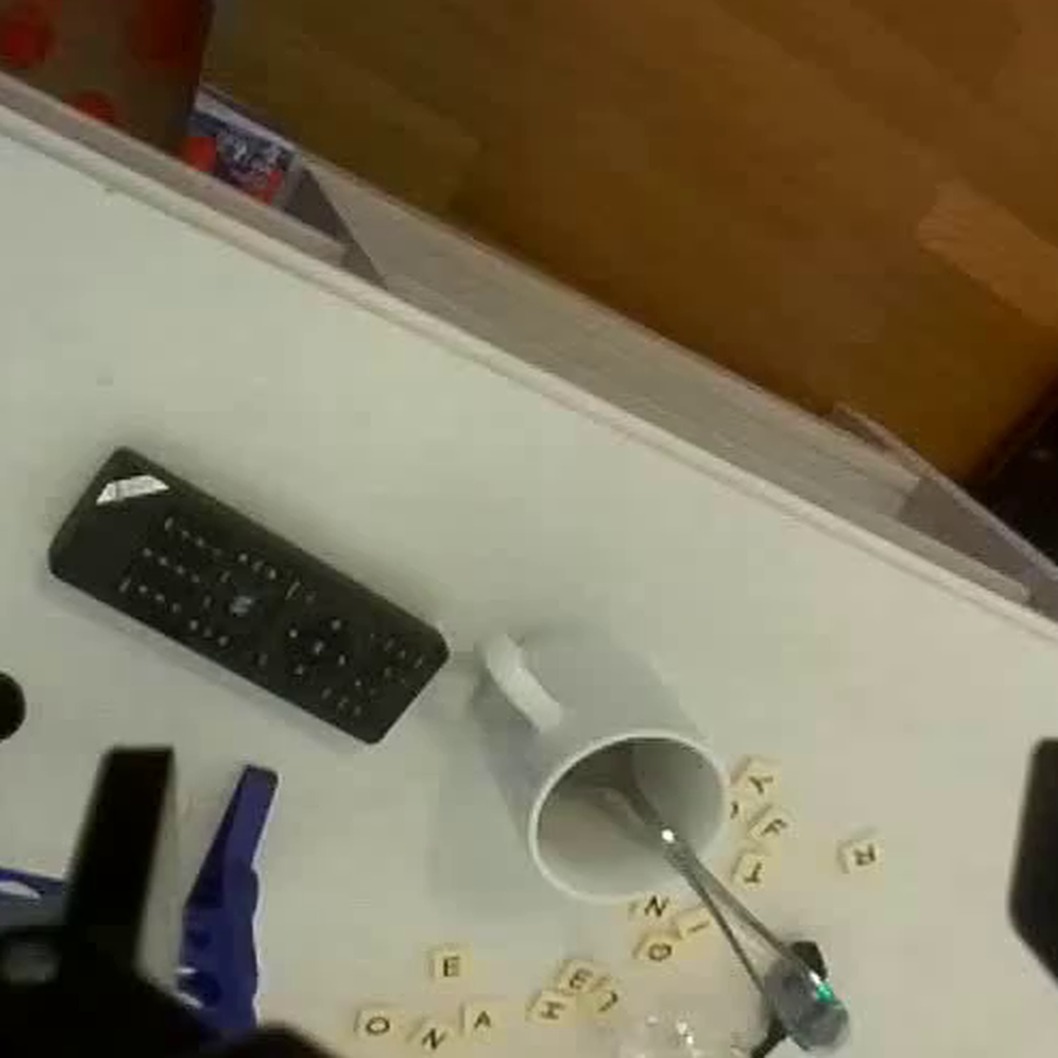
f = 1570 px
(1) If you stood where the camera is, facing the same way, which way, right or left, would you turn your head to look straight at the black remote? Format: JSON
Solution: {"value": "left"}
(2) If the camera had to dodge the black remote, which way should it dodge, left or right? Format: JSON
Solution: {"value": "right"}
